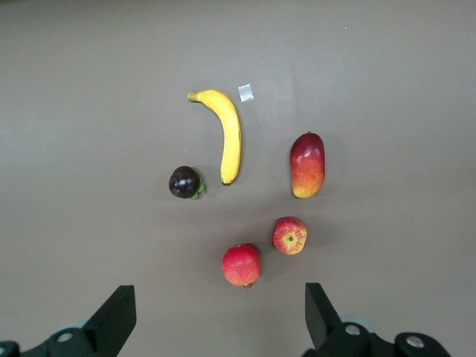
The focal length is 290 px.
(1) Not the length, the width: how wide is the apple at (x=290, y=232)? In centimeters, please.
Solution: 6.3 cm, roughly.
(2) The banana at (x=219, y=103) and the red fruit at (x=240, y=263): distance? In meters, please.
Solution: About 0.302 m apart.
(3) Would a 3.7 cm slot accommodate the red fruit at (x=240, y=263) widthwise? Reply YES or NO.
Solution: NO.
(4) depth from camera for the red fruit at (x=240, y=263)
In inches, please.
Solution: I'd say 21.5 in.
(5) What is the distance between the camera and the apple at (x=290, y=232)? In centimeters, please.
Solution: It's 53.1 cm away.
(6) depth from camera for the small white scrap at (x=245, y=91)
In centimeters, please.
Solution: It's about 55.3 cm away.
